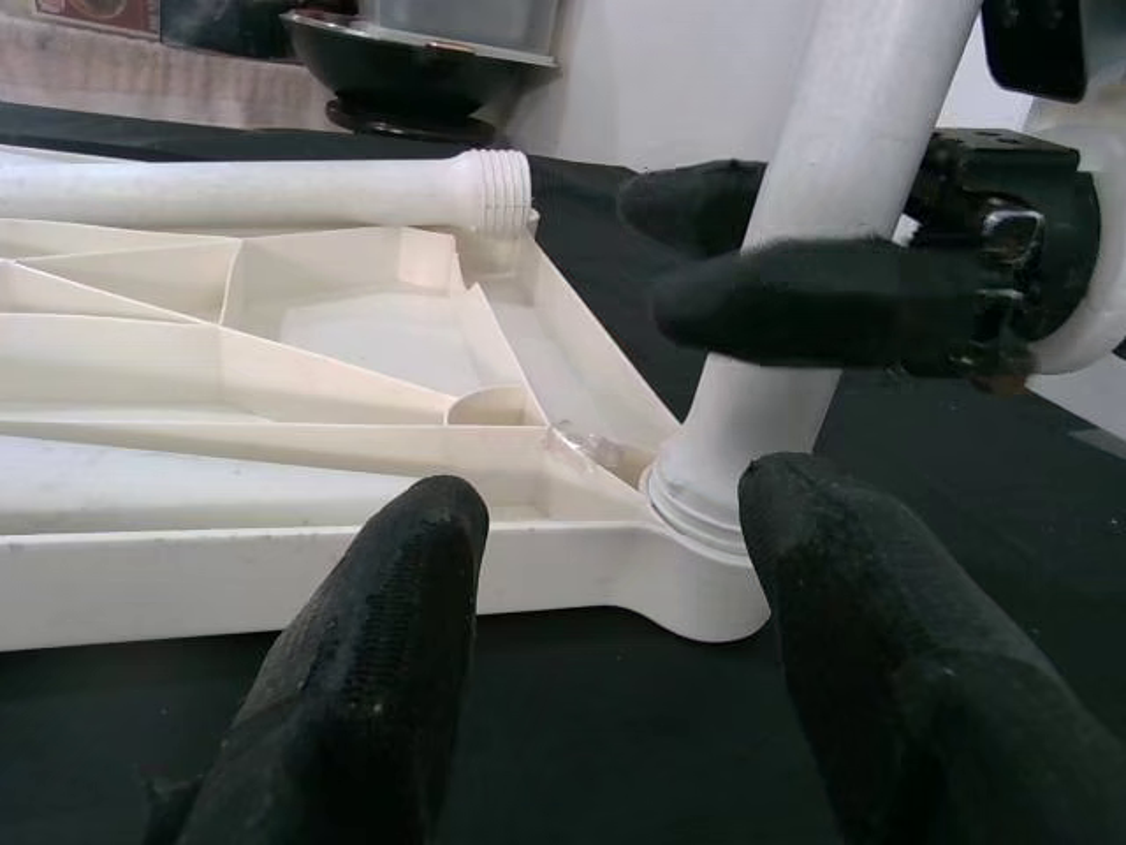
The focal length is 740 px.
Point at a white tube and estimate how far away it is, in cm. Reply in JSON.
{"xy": [479, 189], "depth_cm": 41.2}
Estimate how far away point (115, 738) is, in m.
0.174
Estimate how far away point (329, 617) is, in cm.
6.7
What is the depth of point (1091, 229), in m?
0.173
